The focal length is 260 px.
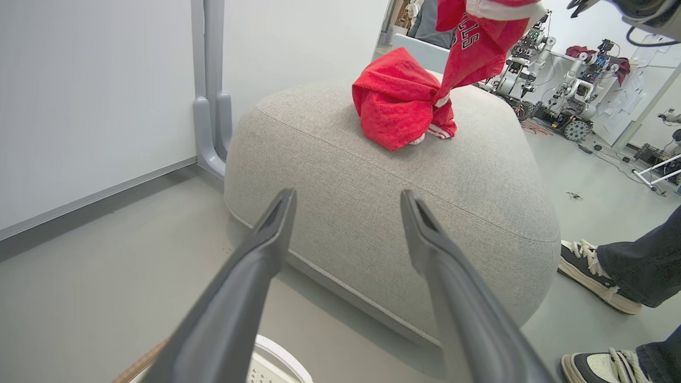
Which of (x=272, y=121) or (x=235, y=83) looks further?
(x=235, y=83)

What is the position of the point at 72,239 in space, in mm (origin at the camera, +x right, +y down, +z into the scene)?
(-530, 111, 482)

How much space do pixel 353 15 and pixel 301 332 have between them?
1.10 m

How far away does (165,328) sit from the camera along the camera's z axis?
41.1 centimetres

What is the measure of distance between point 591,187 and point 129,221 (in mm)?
2479

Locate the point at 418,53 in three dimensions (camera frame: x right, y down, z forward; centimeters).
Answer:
(78.7, -131.2, 263.1)

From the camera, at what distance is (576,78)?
2.76 m

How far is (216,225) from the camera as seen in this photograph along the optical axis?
23.77 inches

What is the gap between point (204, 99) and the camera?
610 mm

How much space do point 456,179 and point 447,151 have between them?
0.06 meters

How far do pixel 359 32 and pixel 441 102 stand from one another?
0.97 metres

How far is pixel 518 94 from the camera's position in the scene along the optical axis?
108.36 inches

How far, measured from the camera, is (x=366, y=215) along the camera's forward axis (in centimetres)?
36.0

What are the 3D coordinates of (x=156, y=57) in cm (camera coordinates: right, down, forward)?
(-35.8, -24.2, 48.7)

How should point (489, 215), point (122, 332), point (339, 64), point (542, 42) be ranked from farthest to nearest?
point (542, 42)
point (339, 64)
point (122, 332)
point (489, 215)

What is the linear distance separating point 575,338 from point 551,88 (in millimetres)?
3243

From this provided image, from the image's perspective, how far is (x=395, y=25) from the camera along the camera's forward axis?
4695mm

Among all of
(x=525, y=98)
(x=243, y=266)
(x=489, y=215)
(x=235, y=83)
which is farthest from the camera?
(x=525, y=98)

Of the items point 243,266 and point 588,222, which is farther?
point 588,222

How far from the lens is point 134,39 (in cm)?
44.0

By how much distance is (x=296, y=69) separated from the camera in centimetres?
88.1

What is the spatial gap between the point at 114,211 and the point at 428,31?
2922mm

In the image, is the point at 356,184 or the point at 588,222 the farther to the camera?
the point at 588,222
